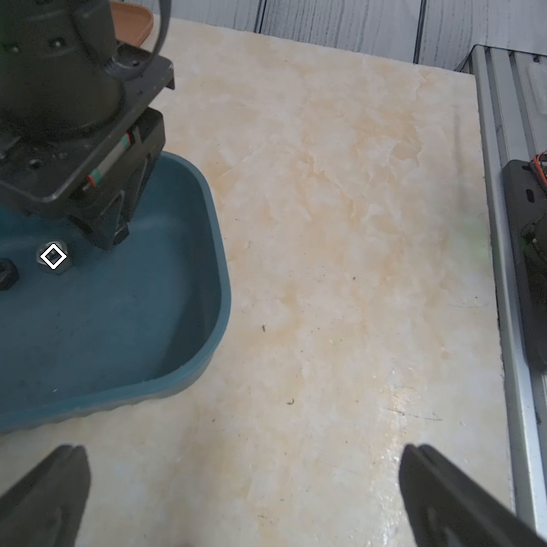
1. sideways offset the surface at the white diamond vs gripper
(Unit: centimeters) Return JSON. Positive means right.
{"right_cm": -13.7}
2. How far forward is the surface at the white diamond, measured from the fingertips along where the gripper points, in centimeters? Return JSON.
{"value_cm": 17.0}
